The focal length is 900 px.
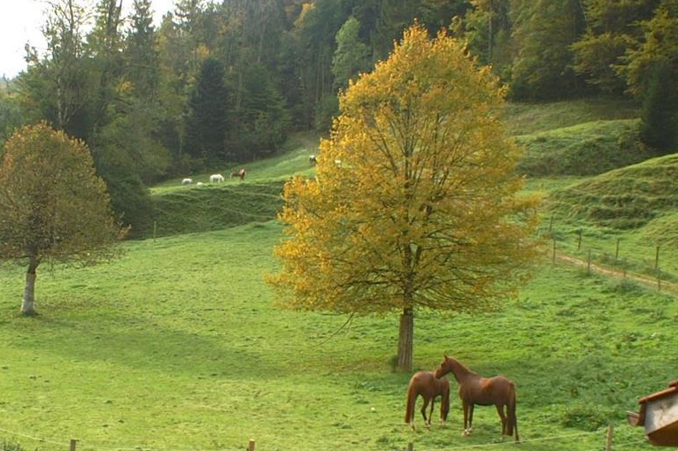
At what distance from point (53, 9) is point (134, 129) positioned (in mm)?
10656

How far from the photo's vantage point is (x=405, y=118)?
32.1m

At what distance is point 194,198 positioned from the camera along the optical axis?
68451mm

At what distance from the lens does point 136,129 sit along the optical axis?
2756 inches

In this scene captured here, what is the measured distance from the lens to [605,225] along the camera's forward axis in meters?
51.4

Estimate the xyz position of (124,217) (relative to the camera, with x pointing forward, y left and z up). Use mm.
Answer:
(63725, 15282, 600)

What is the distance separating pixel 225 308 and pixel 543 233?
19.0 meters

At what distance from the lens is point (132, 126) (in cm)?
7001

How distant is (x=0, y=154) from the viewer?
186ft

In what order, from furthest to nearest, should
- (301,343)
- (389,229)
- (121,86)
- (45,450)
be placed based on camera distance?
(121,86)
(301,343)
(389,229)
(45,450)

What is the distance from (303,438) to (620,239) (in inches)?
1256

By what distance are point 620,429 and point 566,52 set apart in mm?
62406

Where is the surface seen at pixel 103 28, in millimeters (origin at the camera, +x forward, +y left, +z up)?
(71333, 18815, 15709)

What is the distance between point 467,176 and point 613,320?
8.55m

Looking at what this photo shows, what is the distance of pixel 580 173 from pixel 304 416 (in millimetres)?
41566

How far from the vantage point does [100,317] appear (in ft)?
136

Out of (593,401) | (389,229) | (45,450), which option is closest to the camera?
(45,450)

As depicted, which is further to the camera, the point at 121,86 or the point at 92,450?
the point at 121,86

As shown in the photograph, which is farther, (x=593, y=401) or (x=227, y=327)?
(x=227, y=327)

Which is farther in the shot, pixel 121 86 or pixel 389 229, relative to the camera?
pixel 121 86

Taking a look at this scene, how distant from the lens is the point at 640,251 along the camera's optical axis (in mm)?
46128

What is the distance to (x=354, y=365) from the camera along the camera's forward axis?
32.2 metres

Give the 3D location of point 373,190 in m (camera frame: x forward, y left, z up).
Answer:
(30.85, -1.20, 1.20)
